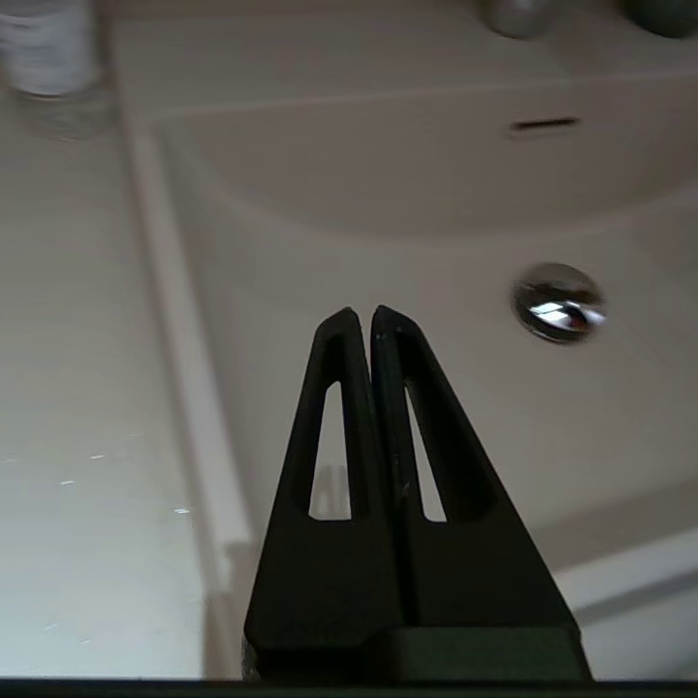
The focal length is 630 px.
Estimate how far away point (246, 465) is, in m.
0.318
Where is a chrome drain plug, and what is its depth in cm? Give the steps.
Pixel: (555, 297)
Edges: (526, 271), (590, 334)
Apparent span = sqrt((590 - 526)^2 + (334 - 271)^2) = 90 px
Physical span: about 6.8 cm
Distance from the camera = focal length * physical span / apparent span = 630 * 6.8 / 90 = 47.6 cm
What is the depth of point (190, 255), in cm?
33.9
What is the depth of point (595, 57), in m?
0.477
